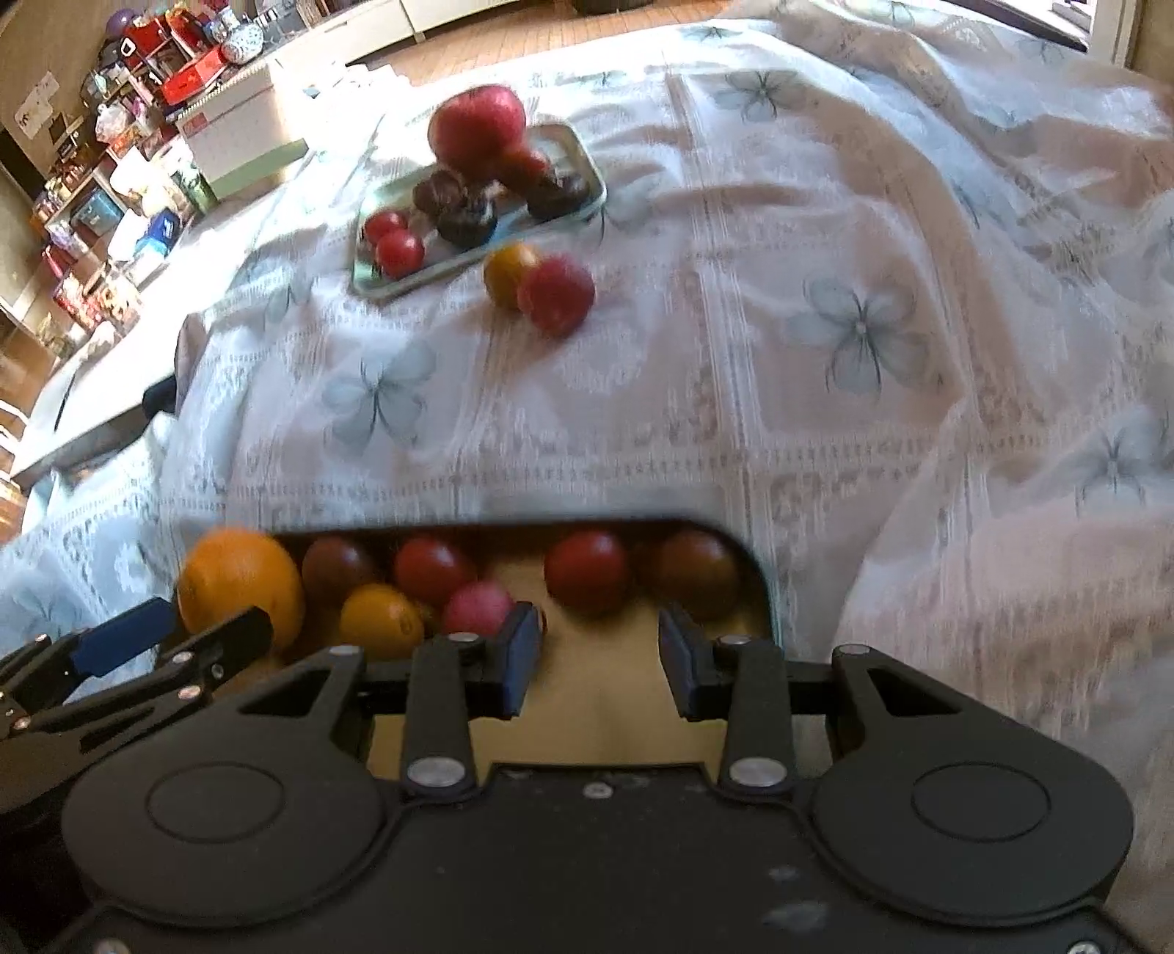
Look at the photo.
The breadth of the round red fruit at (556,293) is about 0.040 metres.
